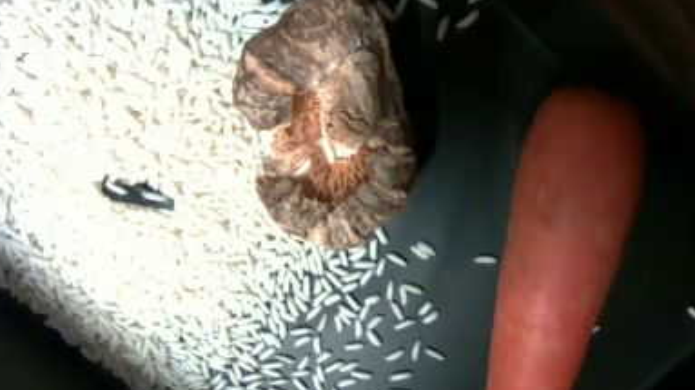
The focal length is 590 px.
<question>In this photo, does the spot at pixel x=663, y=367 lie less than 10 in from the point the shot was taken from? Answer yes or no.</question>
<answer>yes</answer>
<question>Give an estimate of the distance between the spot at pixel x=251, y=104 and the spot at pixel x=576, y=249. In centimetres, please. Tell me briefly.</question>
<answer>Straight-line distance, the spot at pixel x=251, y=104 to the spot at pixel x=576, y=249: 8.5 cm.</answer>
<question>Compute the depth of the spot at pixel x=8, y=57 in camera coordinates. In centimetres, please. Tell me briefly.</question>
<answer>The spot at pixel x=8, y=57 appears at a camera distance of 18.7 cm.</answer>
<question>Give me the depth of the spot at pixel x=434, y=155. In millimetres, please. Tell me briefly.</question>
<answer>The distance from the camera to the spot at pixel x=434, y=155 is 167 mm.</answer>
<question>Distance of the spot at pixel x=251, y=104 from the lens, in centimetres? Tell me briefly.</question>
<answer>Relative to the camera, the spot at pixel x=251, y=104 sits at a depth of 14.7 cm.</answer>
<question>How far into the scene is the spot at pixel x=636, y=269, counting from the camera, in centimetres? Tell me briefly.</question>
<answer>The spot at pixel x=636, y=269 appears at a camera distance of 16.3 cm.</answer>
